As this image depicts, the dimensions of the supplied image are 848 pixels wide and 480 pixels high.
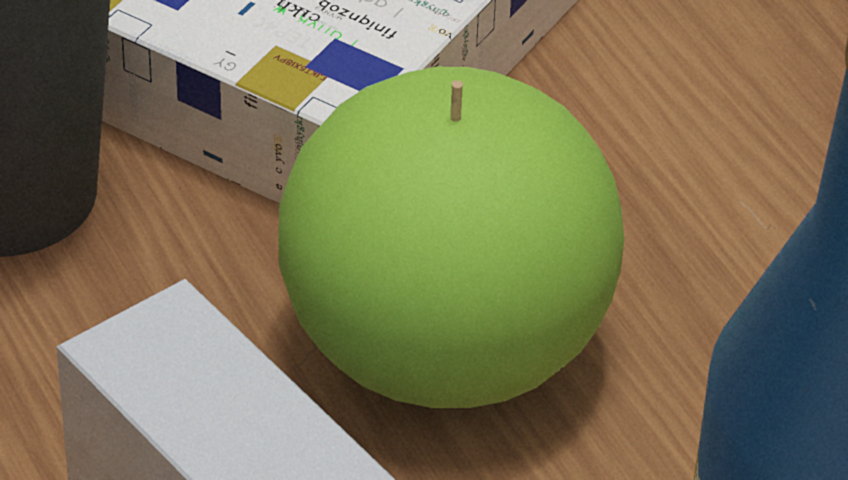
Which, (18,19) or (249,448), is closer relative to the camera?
(249,448)

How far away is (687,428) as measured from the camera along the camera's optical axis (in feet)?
2.347

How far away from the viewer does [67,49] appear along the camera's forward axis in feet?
2.320

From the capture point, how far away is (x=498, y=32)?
2.586ft

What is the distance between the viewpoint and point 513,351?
0.678 meters

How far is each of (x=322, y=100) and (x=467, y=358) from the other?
9.8cm

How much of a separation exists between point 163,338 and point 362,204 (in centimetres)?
5.4

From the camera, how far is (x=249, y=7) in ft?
2.525

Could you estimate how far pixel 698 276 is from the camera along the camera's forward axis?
29.62 inches

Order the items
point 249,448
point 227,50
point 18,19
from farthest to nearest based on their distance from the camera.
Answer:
point 227,50 → point 18,19 → point 249,448

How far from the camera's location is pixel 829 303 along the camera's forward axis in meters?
0.505

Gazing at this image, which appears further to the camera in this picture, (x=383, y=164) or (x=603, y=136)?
(x=603, y=136)

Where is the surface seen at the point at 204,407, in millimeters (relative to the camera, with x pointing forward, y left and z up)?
(651, 48, -36)

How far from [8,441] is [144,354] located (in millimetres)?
62

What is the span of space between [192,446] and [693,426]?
0.135m

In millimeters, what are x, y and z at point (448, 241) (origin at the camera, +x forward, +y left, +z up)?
(666, -5, 0)

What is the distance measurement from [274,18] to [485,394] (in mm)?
131

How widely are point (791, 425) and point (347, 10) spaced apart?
0.282m

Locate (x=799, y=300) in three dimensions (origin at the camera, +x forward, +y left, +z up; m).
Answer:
(0.510, -0.064, -0.010)

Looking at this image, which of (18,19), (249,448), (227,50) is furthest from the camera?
(227,50)

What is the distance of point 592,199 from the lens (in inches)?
26.89

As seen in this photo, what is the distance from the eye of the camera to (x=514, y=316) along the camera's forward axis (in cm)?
67.3

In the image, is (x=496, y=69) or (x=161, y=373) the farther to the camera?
(x=496, y=69)
